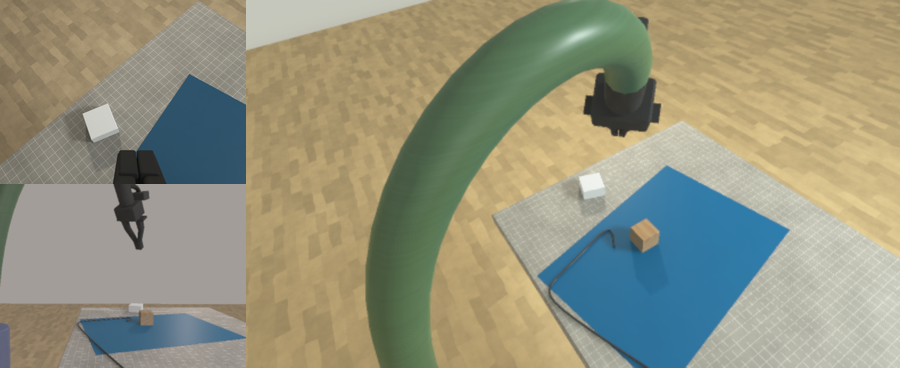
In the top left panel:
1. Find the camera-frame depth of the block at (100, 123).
Approx. 0.354 m
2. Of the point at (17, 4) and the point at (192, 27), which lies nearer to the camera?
The point at (192, 27)
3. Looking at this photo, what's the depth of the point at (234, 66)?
Approx. 0.399 m
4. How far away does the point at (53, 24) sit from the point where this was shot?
Approx. 1.531 m
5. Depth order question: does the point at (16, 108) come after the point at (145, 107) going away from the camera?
Yes
